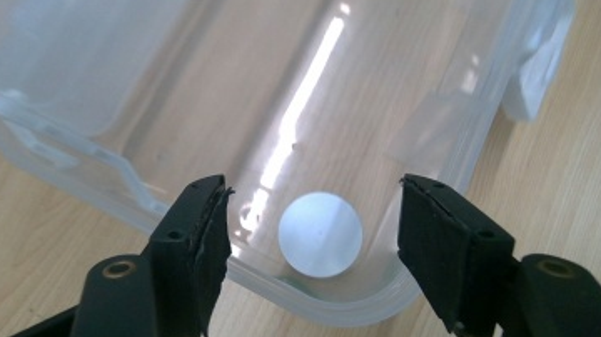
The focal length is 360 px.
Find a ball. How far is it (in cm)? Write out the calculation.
Pixel: (321, 234)
Opposite edges: (290, 205), (349, 264)
Span in pixels = √((349 − 290)² + (264 − 205)²) = 83 px
True span ≈ 5.1 cm
Distance from the camera = focal length × true span ÷ span in pixels = 360 × 5.1 ÷ 83 = 22.1 cm
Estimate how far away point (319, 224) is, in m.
0.23
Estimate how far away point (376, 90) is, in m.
0.24
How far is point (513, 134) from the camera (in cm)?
22.9
